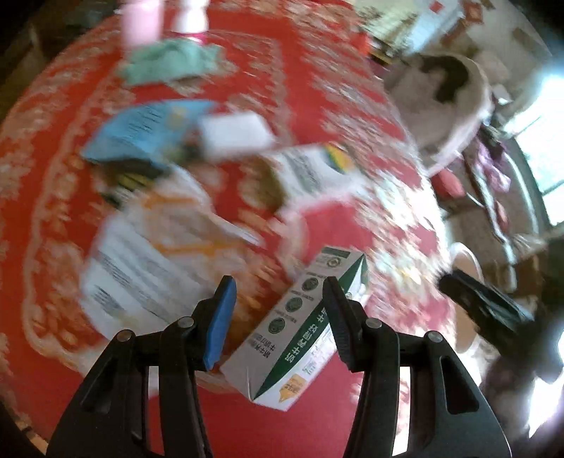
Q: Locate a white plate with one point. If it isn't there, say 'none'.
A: none
